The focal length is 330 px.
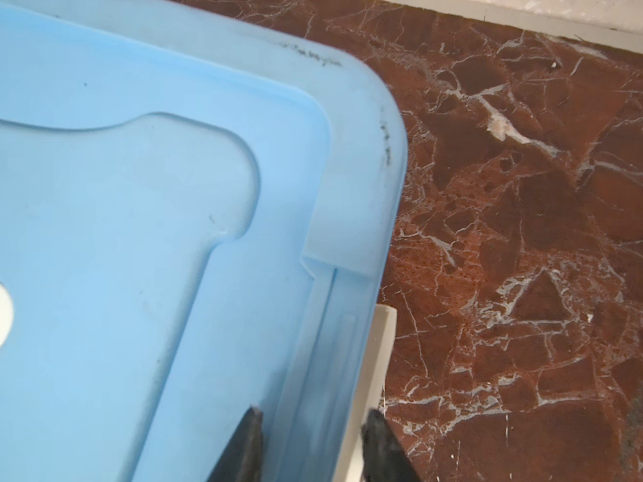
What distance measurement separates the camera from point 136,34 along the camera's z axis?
0.11 meters

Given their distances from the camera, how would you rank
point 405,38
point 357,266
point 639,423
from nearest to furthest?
1. point 357,266
2. point 639,423
3. point 405,38

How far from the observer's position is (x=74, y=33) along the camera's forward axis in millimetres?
115

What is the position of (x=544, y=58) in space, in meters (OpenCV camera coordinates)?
(0.210, -0.162, 0.319)

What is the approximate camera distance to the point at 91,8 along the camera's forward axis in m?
0.11

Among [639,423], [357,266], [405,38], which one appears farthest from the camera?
[405,38]

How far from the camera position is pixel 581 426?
263 millimetres

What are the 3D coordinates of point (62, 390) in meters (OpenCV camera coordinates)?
(-0.088, 0.047, 0.110)

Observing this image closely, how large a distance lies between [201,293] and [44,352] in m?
0.06

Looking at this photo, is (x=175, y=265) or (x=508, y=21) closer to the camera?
(x=175, y=265)

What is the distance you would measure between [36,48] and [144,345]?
11.3 centimetres

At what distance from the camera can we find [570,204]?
294mm

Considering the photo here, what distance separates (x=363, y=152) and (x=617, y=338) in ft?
0.97

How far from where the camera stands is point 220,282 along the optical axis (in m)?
0.11

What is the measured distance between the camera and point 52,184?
4.71 inches

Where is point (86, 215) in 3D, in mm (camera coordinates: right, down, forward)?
(-86, -9, 118)

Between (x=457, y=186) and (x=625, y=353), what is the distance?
0.18 metres

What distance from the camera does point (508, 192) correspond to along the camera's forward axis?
0.30 meters

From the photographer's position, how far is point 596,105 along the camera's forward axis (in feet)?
1.02

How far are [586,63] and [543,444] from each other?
0.32 meters

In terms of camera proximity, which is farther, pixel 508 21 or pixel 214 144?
pixel 508 21

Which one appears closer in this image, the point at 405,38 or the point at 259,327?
the point at 259,327

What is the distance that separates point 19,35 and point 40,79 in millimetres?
18
